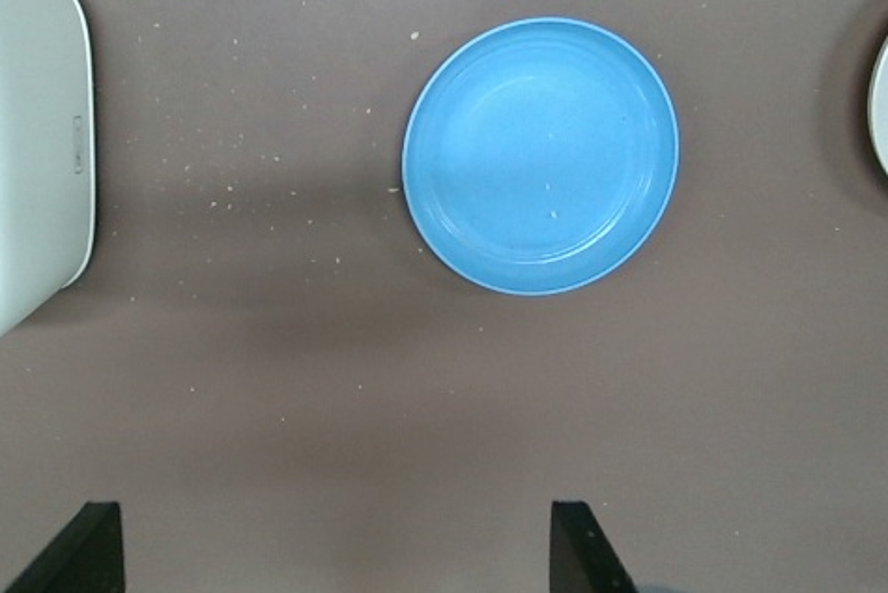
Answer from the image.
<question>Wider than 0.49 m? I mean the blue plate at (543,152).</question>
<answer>no</answer>
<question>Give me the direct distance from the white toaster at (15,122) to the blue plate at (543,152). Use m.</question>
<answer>0.344 m</answer>
